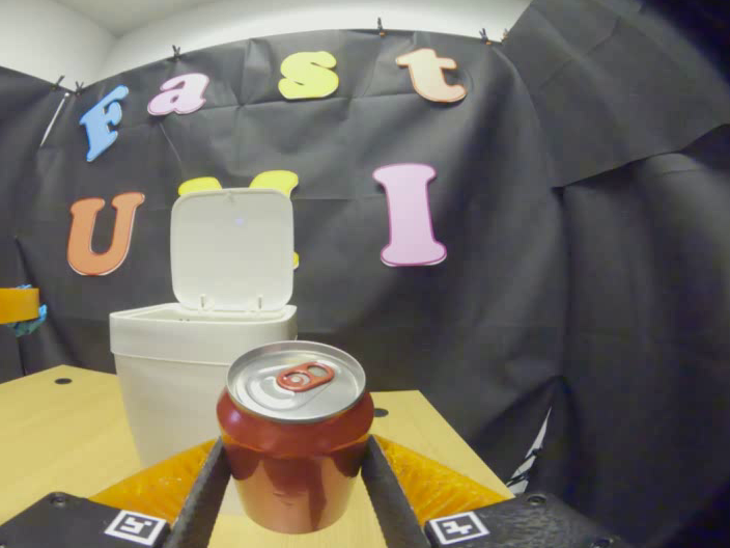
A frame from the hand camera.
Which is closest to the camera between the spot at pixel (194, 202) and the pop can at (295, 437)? The pop can at (295, 437) is closer to the camera.
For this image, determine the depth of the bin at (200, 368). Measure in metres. It's 0.270 m away.
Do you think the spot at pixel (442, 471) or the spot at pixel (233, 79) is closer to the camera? The spot at pixel (442, 471) sits closer.
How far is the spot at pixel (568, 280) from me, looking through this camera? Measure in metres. Maybe 0.771 m.
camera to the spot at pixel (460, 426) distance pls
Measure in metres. Somewhere near 0.804 m.
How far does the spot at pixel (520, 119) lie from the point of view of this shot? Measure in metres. Maybe 0.814 m.
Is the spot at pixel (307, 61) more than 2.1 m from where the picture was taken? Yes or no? No.
